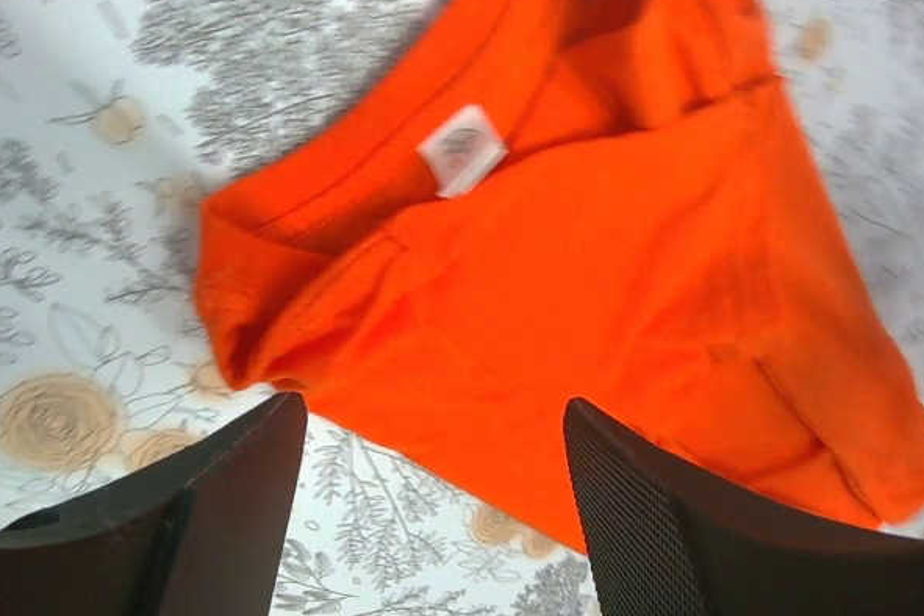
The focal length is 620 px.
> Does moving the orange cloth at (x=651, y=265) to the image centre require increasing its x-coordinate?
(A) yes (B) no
B
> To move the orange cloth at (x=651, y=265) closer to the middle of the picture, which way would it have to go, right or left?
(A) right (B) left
B
